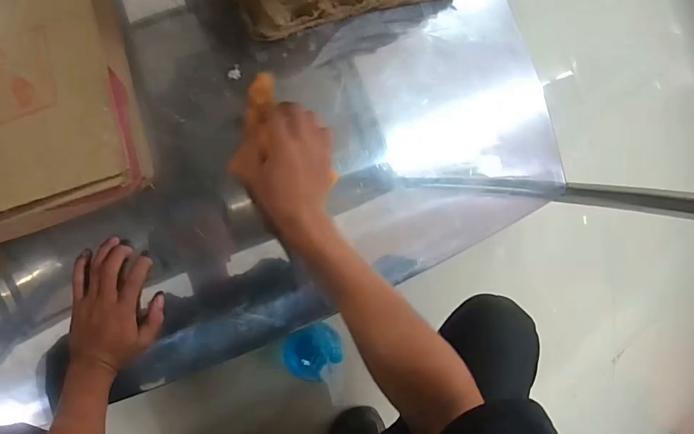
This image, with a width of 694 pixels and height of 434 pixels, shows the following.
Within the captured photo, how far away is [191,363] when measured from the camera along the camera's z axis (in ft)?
1.564

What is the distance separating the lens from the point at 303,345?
590mm

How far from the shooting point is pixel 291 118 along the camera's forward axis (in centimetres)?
41.9

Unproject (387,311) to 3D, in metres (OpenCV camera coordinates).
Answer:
(0.036, 0.079, 0.370)

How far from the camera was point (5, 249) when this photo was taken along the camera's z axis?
0.992m

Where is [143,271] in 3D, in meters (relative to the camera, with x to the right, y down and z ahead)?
(-0.205, 0.056, 0.409)

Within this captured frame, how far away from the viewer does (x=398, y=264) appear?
0.530 meters

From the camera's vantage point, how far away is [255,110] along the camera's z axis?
0.430 metres

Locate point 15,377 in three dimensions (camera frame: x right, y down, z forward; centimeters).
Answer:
(-79.6, 40.4, 79.9)

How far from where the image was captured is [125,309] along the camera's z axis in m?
0.396

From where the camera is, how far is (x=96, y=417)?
0.321 metres

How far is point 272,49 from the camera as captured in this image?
44.9 cm
